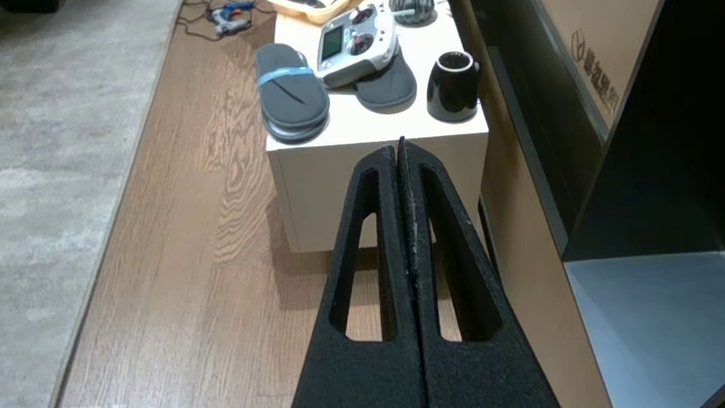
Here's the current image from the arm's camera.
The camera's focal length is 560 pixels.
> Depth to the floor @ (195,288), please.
About 1.24 m
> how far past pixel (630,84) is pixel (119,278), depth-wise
About 0.66 m
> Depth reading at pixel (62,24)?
About 1.96 m
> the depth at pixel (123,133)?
About 1.57 m
